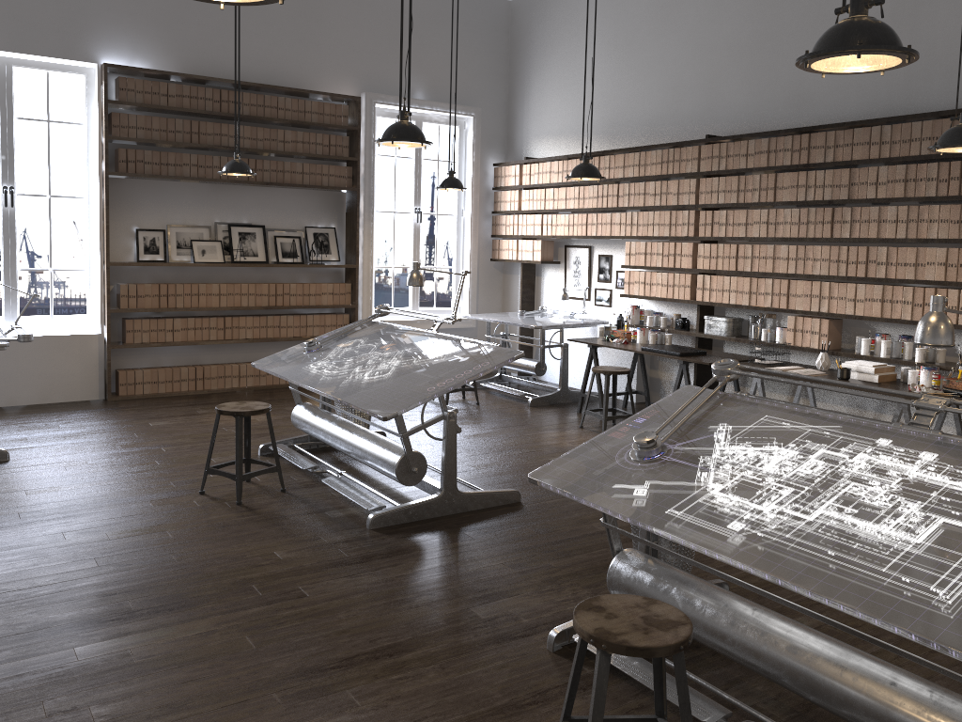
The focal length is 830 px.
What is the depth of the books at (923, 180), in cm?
555.0
